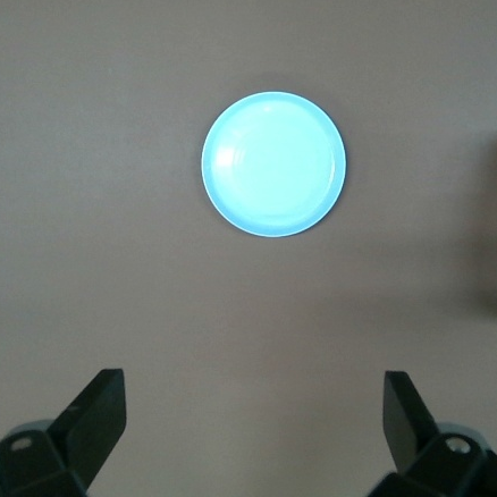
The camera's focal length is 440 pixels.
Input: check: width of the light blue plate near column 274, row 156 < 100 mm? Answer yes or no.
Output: No.
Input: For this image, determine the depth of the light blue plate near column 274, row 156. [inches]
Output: Relative to the camera, the light blue plate near column 274, row 156 sits at a depth of 22.8 in.
